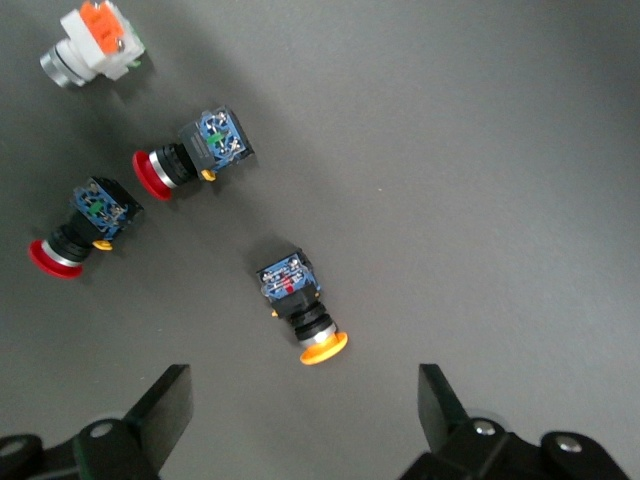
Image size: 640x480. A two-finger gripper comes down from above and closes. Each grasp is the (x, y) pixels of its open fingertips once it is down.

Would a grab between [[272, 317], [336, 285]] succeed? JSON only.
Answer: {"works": true}

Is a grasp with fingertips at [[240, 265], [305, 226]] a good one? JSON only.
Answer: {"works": false, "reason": "slips"}

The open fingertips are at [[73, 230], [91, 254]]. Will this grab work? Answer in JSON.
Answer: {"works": false, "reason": "too_narrow"}

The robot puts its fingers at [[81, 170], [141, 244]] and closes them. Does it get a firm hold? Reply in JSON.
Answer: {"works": true}

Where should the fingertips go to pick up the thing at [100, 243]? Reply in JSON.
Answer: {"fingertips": [[60, 185], [129, 272]]}

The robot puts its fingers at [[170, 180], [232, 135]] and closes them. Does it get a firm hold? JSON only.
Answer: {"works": false, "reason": "too_narrow"}

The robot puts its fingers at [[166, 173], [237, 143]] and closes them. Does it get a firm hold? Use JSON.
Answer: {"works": false, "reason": "too_narrow"}

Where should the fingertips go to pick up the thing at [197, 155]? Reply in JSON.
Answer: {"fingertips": [[182, 122], [219, 193]]}

